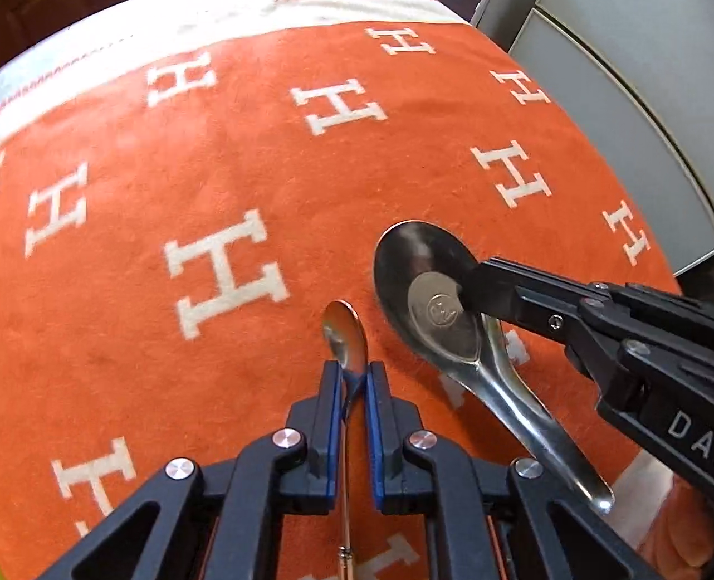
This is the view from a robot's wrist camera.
point (273, 457) or point (409, 213) nearer to camera

point (273, 457)

Which of these is closer to the viewer: point (362, 537) or point (587, 404)?

point (362, 537)

depth from camera for point (386, 490)
In centimeters, please. Round it.

approximately 7 cm

How far is point (312, 415) from me, looking through this camera? In centimeters, please. Round it.

approximately 9 cm

distance from camera to point (451, 84)? In centimeters, please. Round it.

approximately 21 cm

